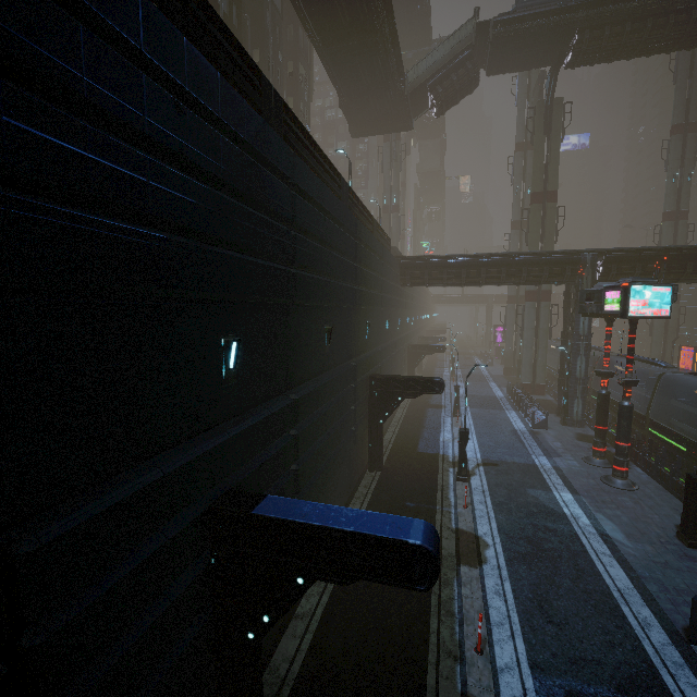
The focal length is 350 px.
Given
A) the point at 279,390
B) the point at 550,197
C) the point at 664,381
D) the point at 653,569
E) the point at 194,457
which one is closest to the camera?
the point at 194,457

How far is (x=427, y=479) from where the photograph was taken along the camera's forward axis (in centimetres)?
1689

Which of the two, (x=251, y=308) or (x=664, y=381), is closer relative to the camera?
(x=251, y=308)

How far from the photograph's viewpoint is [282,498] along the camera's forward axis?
5832mm

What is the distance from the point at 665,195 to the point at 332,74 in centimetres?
3822

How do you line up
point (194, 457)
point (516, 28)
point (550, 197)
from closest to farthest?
point (194, 457) < point (516, 28) < point (550, 197)

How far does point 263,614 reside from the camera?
5.77 m

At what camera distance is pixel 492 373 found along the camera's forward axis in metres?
46.9

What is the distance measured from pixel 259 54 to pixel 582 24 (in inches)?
939

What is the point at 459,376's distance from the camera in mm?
44344

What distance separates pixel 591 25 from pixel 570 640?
37.6 metres

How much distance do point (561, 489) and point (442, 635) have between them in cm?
1040

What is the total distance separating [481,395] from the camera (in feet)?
111

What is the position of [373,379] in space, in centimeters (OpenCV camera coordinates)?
(121, 153, 1716)

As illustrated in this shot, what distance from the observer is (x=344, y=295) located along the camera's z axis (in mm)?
12766

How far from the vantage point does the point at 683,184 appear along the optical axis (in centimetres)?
3769

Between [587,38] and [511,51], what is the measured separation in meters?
5.26

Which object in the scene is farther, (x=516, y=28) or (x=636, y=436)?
(x=516, y=28)

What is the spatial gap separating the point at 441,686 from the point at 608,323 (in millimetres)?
17794

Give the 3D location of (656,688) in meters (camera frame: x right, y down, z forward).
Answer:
(6.64, 7.35, 7.52)

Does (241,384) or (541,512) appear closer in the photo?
(241,384)

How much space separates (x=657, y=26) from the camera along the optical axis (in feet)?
82.1

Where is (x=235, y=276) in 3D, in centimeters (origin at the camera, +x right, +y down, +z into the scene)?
(-200, -129, 618)
